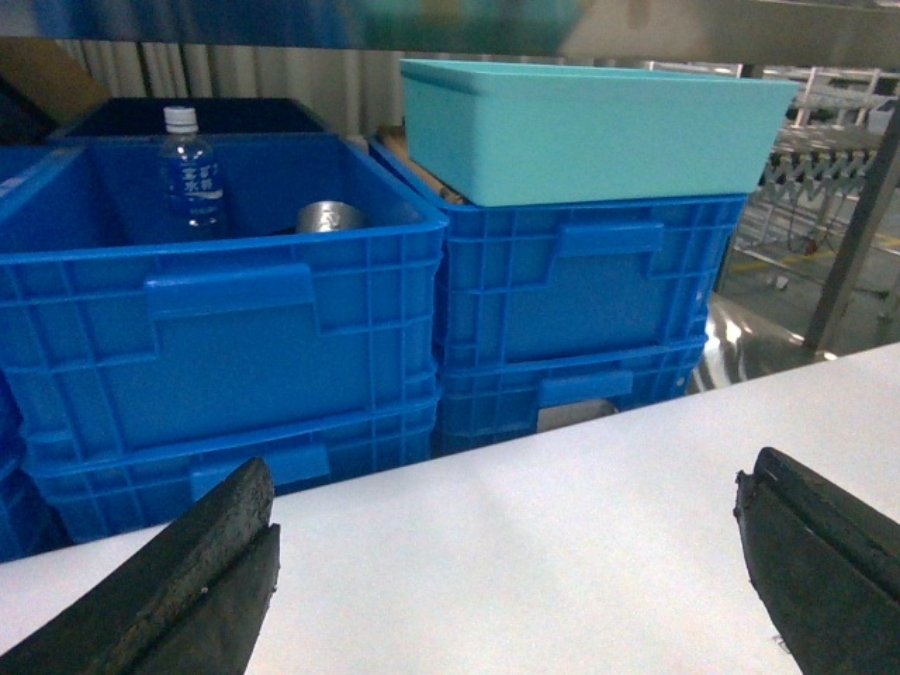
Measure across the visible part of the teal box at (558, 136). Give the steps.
Actual span ≈ 35.4 cm
Edge pixels: (407, 131), (771, 145)
Apparent span = sqrt((771 - 407)^2 + (145 - 131)^2) = 364 px
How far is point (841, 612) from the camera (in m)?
0.075
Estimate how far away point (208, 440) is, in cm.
43.1
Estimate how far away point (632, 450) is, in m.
0.529
